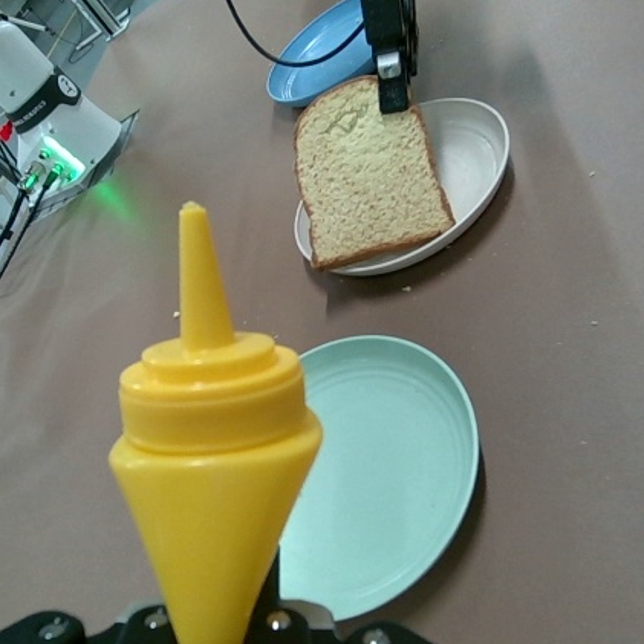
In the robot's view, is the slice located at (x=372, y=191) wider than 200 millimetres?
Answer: no
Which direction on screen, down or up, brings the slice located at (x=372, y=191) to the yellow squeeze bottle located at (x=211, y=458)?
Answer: down
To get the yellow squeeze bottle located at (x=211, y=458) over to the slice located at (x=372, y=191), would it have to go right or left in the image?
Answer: right
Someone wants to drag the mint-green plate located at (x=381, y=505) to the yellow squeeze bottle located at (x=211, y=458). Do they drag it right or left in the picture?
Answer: left
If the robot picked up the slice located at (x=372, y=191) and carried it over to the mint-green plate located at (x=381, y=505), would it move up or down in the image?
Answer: down
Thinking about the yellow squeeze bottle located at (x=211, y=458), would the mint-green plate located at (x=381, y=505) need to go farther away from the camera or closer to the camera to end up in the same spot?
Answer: closer
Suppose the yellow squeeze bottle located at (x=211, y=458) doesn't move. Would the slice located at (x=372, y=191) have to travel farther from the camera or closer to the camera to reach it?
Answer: closer
